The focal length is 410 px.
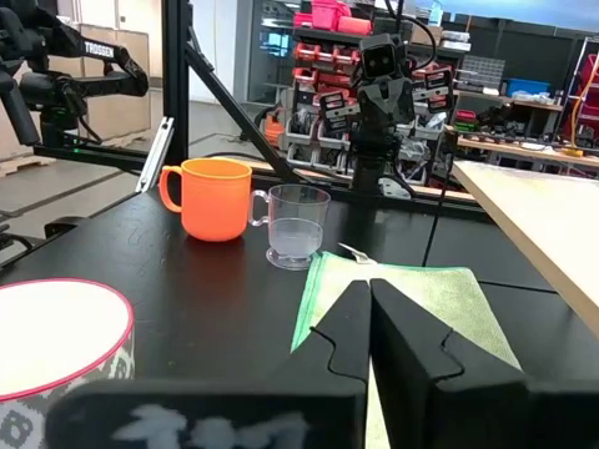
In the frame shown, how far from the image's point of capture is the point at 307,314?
0.392 metres

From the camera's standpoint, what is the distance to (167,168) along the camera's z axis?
521mm

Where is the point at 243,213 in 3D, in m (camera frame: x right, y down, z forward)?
(-0.070, -0.013, 0.527)

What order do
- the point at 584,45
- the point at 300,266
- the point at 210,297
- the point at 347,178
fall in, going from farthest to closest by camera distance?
the point at 584,45, the point at 347,178, the point at 300,266, the point at 210,297

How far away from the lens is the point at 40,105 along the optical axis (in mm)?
793

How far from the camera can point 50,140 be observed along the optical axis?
0.825m

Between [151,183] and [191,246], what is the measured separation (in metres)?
0.244

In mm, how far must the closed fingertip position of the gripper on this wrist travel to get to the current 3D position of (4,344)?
166

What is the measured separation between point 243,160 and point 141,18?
3799 millimetres

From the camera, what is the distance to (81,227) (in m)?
0.529

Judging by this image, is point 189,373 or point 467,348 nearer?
point 467,348

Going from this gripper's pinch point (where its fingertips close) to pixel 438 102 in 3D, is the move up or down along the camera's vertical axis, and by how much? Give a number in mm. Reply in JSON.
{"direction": "up", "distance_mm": 189}

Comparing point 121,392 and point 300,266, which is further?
point 300,266

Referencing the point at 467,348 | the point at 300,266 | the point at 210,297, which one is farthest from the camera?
the point at 300,266

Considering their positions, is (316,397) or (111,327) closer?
(316,397)

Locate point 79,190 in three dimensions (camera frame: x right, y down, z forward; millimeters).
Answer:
(-1586, -247, 3034)

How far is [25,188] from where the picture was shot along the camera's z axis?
2.910 meters

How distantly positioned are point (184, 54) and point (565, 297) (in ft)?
2.277

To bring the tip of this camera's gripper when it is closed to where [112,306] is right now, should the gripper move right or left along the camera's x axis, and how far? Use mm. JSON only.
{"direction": "left", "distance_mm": 112}

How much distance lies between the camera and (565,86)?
11.327 ft

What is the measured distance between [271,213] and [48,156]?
1.946ft

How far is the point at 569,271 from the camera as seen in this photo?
0.664 feet

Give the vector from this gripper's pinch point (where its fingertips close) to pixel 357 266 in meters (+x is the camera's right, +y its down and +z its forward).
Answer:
(0.053, 0.032, 0.383)

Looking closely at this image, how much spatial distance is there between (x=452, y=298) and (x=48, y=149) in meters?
0.801

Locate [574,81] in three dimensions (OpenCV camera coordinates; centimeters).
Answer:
(240.4, -124.8, 334.8)

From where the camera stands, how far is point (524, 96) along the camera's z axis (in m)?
3.273

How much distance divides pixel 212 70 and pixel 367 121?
0.312 meters
